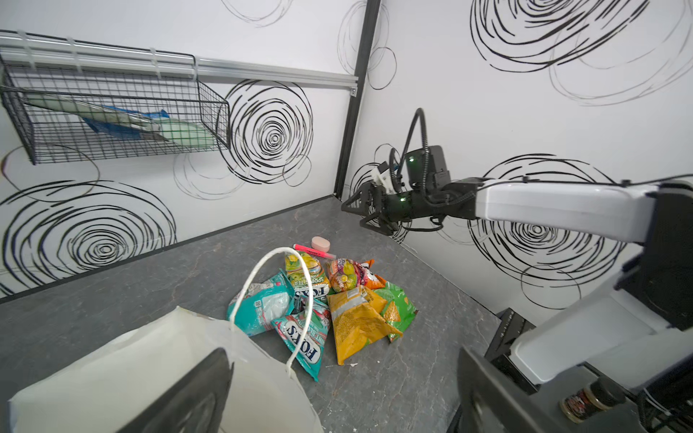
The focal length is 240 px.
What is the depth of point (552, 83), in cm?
52.0
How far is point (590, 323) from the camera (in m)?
0.31
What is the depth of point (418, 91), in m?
0.73
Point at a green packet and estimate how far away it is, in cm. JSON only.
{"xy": [400, 311], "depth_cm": 57.4}
